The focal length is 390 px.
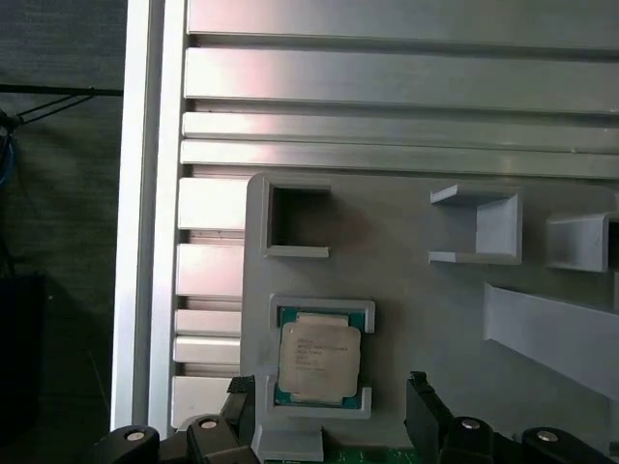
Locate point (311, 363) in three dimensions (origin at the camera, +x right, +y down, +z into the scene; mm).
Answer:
(2, 69, 207)

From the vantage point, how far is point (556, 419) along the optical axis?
0.222 m

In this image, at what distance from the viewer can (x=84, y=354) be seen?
41.79 inches

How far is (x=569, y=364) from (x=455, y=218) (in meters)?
0.096

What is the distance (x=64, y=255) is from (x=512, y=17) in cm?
118.7

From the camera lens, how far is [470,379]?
222 millimetres

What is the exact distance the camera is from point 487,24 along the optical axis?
0.232 m

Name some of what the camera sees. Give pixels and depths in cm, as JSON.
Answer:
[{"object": "cpu", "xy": [318, 360], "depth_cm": 20.7}]

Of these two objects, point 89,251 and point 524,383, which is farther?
point 89,251

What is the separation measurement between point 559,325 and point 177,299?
0.652ft

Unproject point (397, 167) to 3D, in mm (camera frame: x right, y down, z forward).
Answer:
(54, -41, 230)

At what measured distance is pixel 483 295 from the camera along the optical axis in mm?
222

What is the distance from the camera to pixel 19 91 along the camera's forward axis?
909 millimetres

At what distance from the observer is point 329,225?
0.223 meters

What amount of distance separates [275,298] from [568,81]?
0.719ft

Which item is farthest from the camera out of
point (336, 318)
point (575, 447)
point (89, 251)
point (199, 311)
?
point (89, 251)

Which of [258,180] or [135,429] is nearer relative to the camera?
[135,429]

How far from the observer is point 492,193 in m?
0.187
